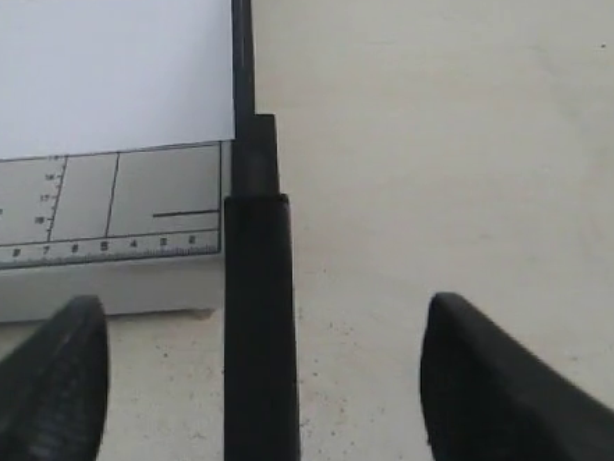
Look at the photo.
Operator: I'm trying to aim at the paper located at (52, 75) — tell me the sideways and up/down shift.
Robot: 3.4 inches to the left / 0.2 inches up.
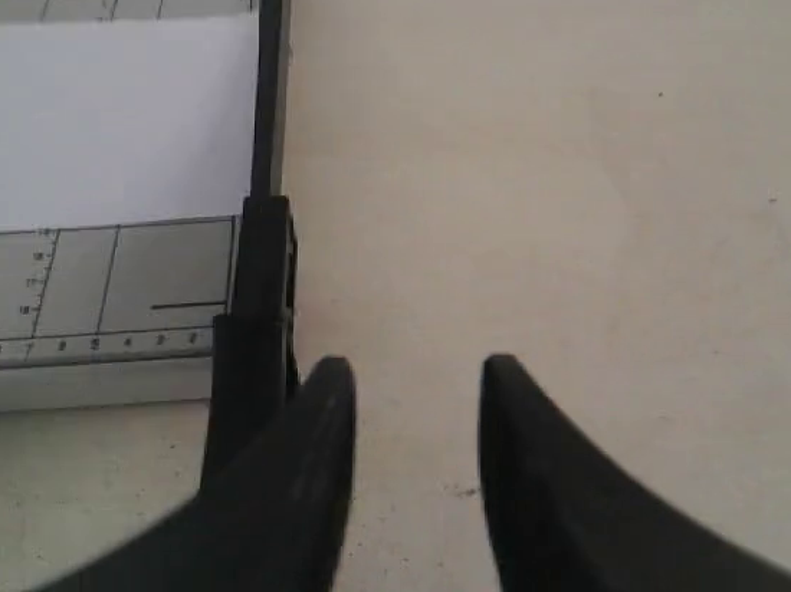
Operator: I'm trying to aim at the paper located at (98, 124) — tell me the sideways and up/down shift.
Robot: 4.7 inches to the left / 0.4 inches up.
